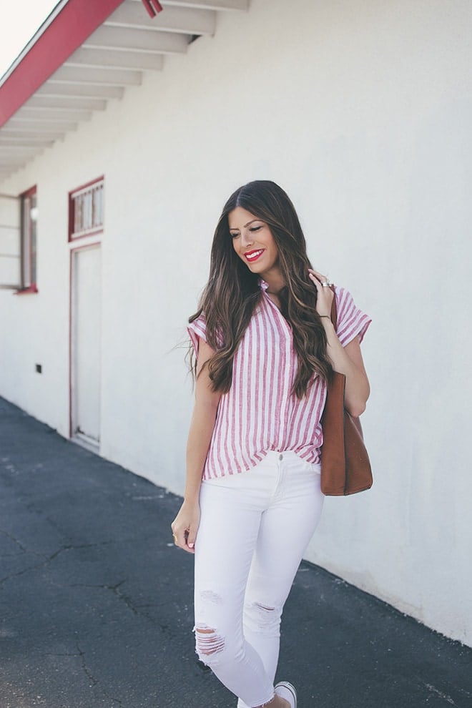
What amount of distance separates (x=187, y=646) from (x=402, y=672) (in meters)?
0.96

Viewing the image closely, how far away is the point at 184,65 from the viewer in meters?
5.46

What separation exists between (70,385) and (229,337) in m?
6.17

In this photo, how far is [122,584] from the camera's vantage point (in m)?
3.79

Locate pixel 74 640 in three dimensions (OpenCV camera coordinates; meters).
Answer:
(-0.75, 1.32, 3.12)

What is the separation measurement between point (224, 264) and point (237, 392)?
427 millimetres

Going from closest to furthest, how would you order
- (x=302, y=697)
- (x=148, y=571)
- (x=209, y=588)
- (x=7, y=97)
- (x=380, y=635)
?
(x=209, y=588)
(x=302, y=697)
(x=380, y=635)
(x=148, y=571)
(x=7, y=97)

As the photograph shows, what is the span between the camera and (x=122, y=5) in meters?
4.62

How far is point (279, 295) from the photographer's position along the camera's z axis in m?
2.19

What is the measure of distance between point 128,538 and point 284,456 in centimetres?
280

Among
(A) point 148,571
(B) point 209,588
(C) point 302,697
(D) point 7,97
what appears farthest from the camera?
(D) point 7,97

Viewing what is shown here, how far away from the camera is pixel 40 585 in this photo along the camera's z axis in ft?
12.3

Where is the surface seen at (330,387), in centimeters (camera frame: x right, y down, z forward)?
(30, 10, 211)

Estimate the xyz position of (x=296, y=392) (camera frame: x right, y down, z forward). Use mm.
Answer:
(186, 120, 2080)

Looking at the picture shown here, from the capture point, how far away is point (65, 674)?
2.82 metres

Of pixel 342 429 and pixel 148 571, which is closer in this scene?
pixel 342 429

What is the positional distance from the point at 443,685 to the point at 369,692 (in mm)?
323

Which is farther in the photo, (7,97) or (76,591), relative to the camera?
(7,97)

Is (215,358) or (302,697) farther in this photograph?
(302,697)

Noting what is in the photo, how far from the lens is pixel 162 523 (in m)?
4.91

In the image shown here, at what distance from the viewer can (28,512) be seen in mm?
5055

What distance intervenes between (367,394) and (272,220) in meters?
0.62

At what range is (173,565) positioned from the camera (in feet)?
13.4
